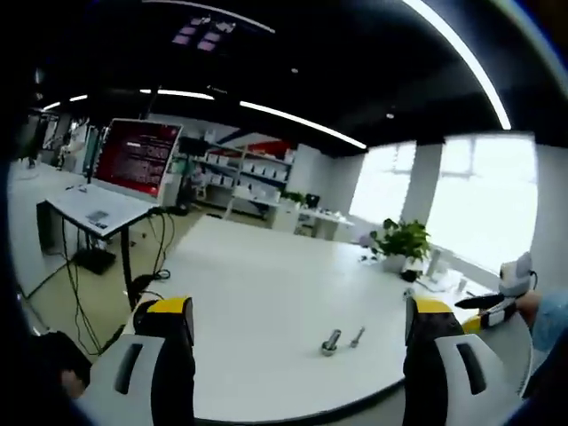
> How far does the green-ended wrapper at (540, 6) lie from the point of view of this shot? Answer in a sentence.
I can't tell, because I don't see any green-ended wrapper.
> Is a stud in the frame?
yes
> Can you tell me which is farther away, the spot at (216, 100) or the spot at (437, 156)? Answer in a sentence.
Looking at the spot at (216, 100) and the spot at (437, 156), the one further back is the spot at (216, 100).
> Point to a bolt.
(355, 342)
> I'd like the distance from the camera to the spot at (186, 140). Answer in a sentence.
The camera is separated from the spot at (186, 140) by 3.61 meters.
